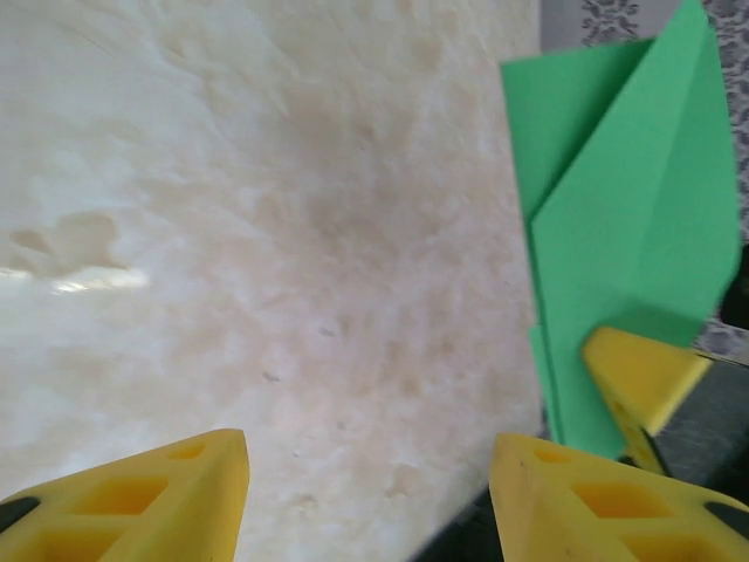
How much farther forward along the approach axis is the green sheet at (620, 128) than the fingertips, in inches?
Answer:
Roughly 3.7 in.
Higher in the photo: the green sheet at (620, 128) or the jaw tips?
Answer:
The green sheet at (620, 128) is higher in the photo.
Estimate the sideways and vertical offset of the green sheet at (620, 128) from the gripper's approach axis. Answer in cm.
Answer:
It's 8.5 cm to the right and 5.2 cm up.
